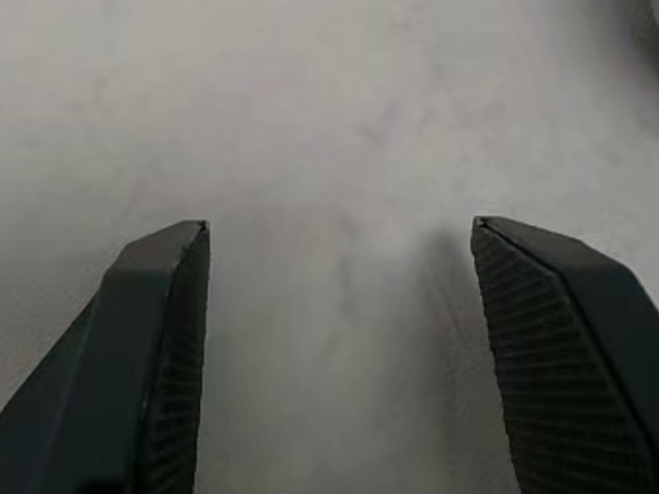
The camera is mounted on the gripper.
What depth does the camera see pixel <638, 467> at in mm? A rough figure will do. -> around 65 mm
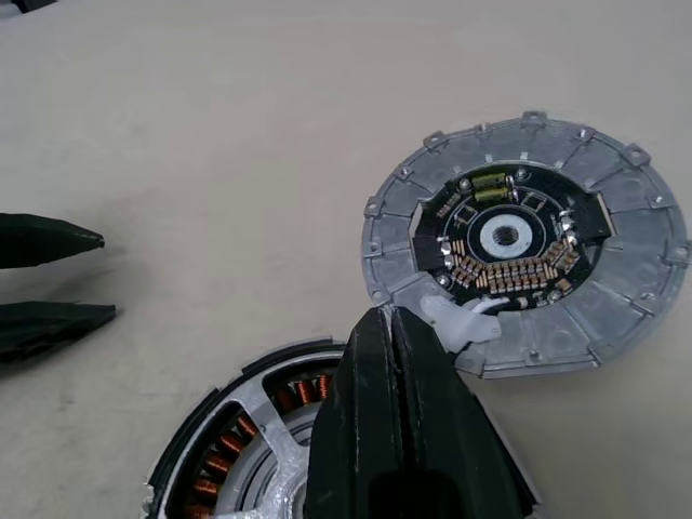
What depth does the camera see pixel <40, 454> at in mm? A rough figure will do. -> around 145 mm
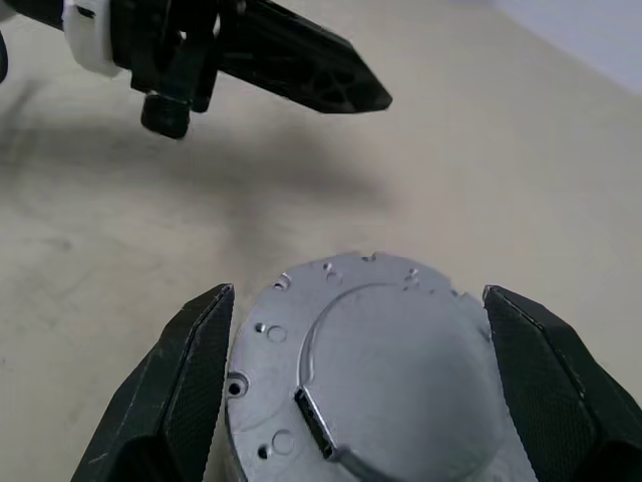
What depth does the camera see pixel <367, 187> at in mm? A rough figure will do. -> around 216 mm
